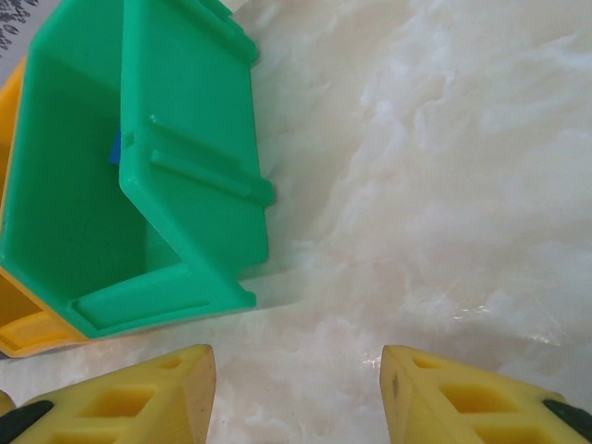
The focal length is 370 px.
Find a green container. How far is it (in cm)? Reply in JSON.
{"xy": [142, 242], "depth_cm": 23.8}
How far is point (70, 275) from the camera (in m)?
0.196
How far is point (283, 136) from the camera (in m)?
0.189
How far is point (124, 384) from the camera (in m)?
0.070
